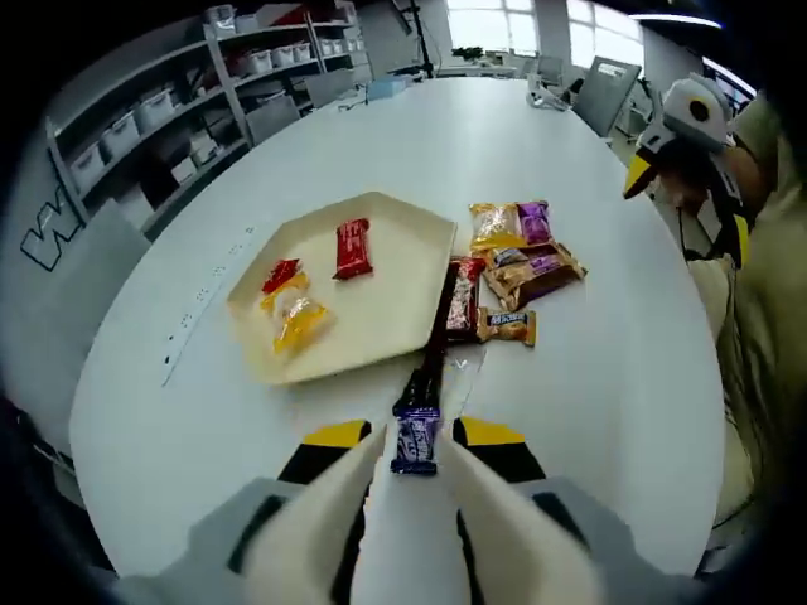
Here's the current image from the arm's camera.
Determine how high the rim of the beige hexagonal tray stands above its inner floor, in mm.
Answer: 24
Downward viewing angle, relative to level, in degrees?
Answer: 52
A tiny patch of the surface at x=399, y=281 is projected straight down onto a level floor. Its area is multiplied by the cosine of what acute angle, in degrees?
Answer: 1
